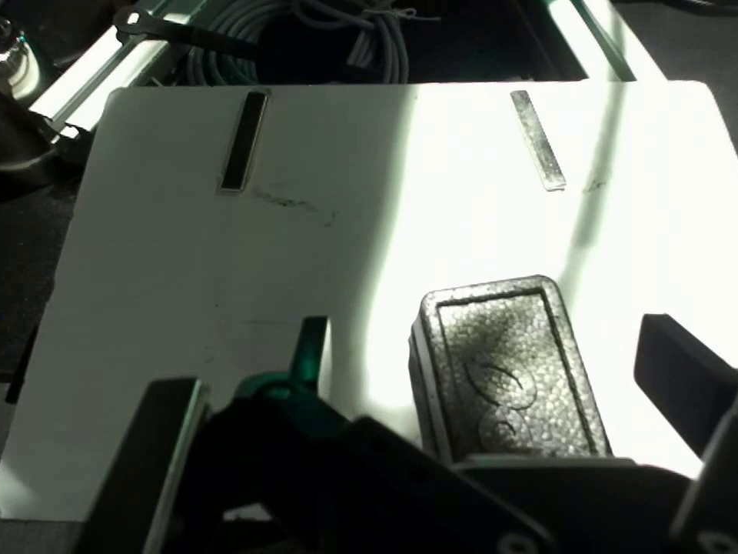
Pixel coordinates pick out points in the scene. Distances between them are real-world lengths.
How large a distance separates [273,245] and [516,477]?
16.9cm

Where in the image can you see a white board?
[163, 254]

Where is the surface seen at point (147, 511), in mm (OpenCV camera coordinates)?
(-32, 34, 82)

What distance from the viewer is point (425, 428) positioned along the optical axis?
18.7cm

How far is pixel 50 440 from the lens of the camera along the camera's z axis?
205 millimetres

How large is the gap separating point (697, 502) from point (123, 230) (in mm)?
235

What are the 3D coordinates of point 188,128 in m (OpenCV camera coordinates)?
(-0.087, -0.072, 0.276)

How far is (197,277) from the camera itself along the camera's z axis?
235 millimetres

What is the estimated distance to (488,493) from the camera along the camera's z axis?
3.06 inches

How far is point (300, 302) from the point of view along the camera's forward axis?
0.745ft

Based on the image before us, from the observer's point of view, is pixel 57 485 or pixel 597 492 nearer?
pixel 597 492

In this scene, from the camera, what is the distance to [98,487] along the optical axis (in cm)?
19.6

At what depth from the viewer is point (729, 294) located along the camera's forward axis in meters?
0.22

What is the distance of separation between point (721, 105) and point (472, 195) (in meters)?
0.24

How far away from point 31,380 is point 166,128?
0.13 m

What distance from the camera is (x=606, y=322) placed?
0.22m

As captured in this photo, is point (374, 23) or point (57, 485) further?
point (374, 23)

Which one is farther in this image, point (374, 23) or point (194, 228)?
point (374, 23)

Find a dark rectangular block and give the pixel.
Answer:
(509,361)
